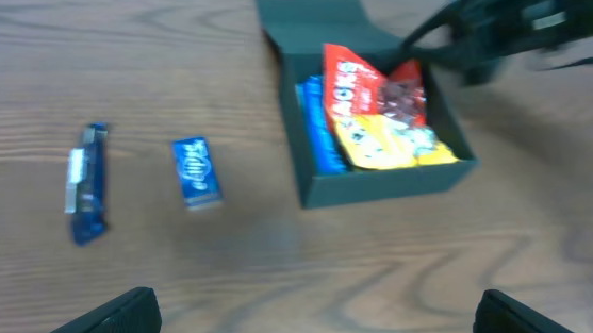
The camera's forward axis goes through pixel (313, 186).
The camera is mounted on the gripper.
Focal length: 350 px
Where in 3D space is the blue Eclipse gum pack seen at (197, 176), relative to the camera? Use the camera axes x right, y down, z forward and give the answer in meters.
(-0.131, -0.010, 0.386)

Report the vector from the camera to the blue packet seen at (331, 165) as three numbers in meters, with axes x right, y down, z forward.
(0.019, -0.023, 0.390)

